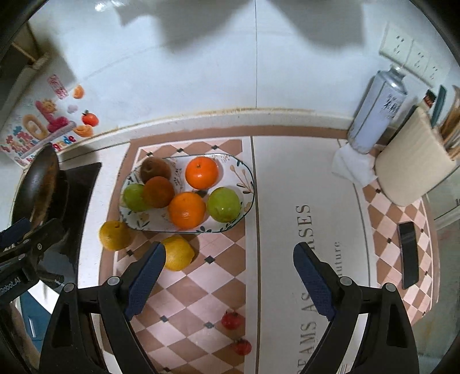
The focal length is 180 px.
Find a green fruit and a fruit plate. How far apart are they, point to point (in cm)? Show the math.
Green fruit: pixel (224, 206), depth: about 27.1 cm
Fruit plate: pixel (235, 175), depth: about 33.9 cm
Gap in the image plane: about 5.8 cm
Depth gap = 33.9 - 27.1 = 6.8 cm
Total distance = sqrt(gap in the image plane^2 + depth gap^2) = sqrt(5.8^2 + 6.8^2) = 8.9 cm
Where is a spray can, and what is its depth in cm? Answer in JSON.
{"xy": [371, 125], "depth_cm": 27.5}
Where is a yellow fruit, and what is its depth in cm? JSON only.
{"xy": [179, 252], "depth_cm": 25.4}
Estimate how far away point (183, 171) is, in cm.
35.8
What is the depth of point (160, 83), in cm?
29.8
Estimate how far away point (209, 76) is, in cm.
29.5
